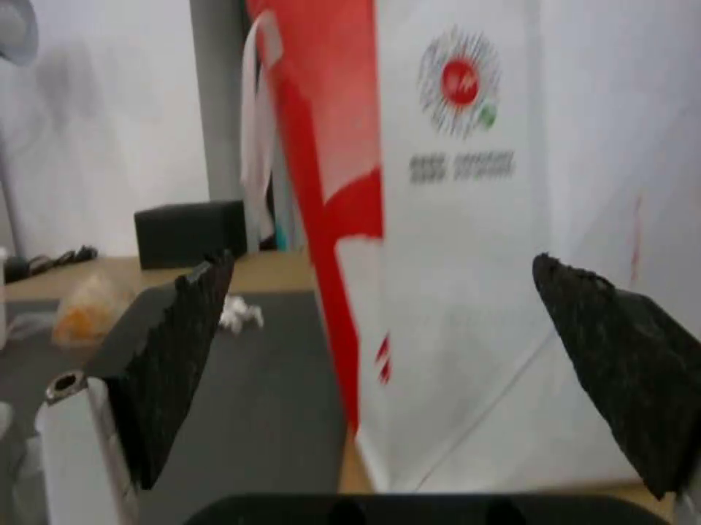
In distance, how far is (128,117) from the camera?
84.6cm

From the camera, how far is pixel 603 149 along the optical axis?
0.652 feet

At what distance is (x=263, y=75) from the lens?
257mm

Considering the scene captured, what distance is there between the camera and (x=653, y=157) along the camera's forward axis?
0.660 ft

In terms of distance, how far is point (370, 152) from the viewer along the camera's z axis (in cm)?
20.6

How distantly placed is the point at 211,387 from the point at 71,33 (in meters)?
0.843

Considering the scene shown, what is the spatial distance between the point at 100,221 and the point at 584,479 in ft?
3.462

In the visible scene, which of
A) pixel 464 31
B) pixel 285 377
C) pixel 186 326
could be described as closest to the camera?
pixel 186 326

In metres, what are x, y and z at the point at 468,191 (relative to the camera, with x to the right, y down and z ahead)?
(0.066, -0.030, 0.201)

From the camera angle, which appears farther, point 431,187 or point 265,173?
point 265,173

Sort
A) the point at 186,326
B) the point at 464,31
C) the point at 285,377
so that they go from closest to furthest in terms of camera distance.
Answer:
the point at 186,326 → the point at 464,31 → the point at 285,377

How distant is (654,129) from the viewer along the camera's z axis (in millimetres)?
200

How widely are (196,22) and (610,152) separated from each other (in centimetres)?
87.7

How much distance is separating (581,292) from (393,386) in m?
0.134

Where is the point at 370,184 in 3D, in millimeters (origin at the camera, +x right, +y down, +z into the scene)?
(10, -34, 208)

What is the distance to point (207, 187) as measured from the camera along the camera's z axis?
86.3 cm

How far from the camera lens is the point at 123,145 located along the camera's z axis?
2.819ft

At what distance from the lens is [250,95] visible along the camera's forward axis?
0.259 m

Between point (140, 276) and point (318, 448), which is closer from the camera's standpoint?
point (318, 448)

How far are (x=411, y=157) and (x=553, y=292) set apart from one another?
0.350 feet

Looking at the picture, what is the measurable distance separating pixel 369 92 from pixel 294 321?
0.346m

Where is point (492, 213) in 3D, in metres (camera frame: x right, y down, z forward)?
(0.080, -0.021, 0.202)

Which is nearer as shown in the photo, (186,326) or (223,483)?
(186,326)
